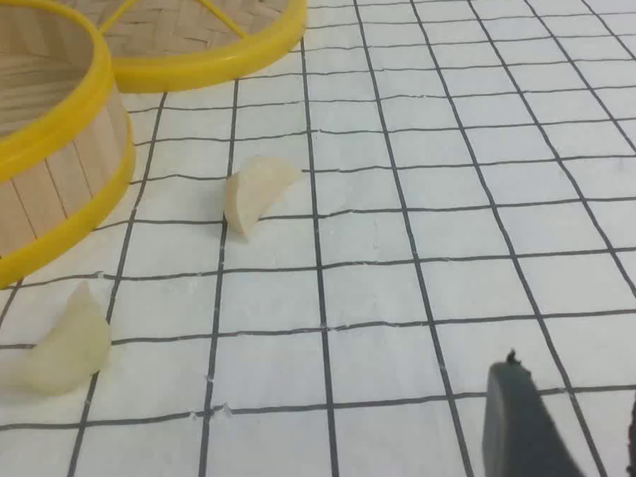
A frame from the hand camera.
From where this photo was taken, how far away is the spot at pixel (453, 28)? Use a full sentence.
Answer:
The spot at pixel (453, 28) lies at roughly 522 mm from the camera.
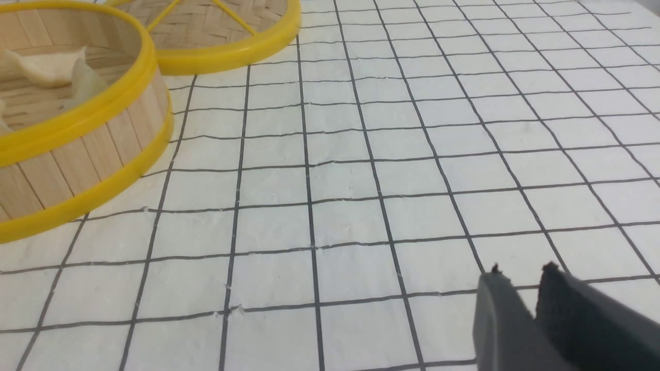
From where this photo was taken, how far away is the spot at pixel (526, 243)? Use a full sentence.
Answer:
The spot at pixel (526, 243) lies at roughly 282 mm from the camera.
